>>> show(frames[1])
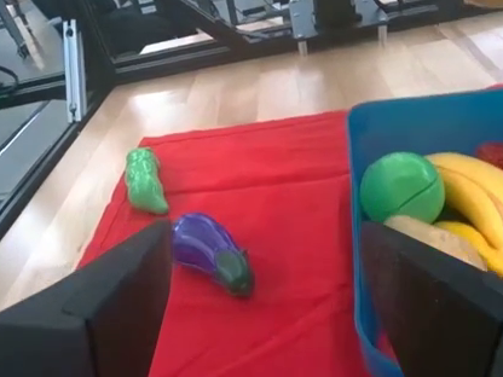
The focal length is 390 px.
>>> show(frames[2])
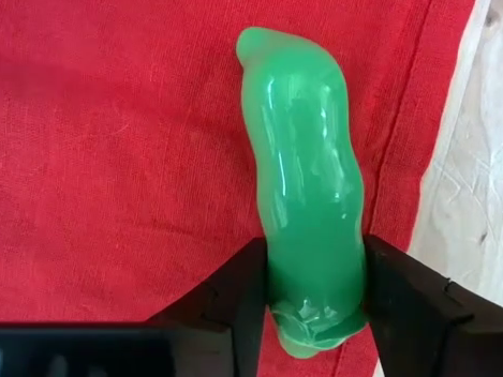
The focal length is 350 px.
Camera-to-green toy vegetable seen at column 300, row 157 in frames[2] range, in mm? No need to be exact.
79
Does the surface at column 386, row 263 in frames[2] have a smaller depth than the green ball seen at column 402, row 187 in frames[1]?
Yes.
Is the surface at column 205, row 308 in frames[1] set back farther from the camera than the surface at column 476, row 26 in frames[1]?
No.
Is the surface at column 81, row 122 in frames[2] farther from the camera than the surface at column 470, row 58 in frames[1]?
No.
